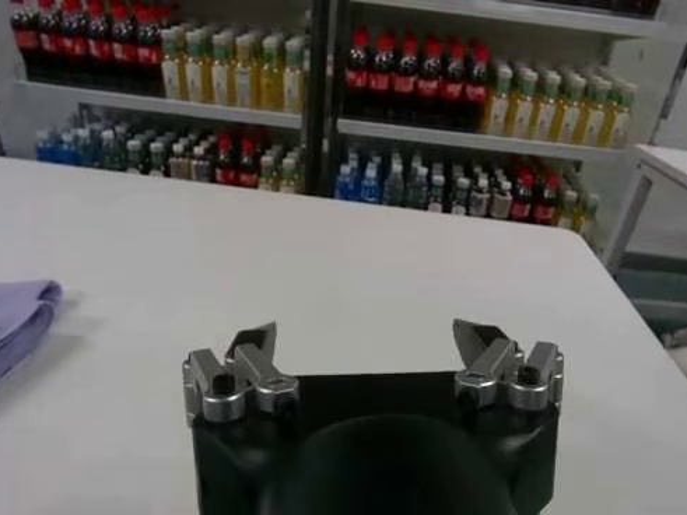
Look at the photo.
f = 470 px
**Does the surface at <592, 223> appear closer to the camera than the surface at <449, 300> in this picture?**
no

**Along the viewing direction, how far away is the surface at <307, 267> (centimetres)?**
52.8 centimeters

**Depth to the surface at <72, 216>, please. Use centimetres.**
59.3 centimeters

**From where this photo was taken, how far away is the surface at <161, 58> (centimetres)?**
141.9 centimeters

